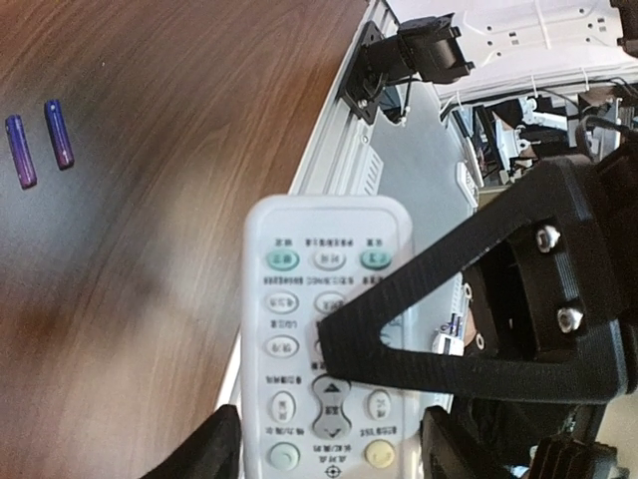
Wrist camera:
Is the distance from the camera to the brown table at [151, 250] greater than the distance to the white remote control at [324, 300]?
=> yep
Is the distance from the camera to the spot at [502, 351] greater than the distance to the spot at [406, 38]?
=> nope
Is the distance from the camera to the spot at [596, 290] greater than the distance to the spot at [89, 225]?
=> nope
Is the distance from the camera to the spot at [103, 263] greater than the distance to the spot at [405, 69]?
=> nope
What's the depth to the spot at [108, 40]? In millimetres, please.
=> 172 mm
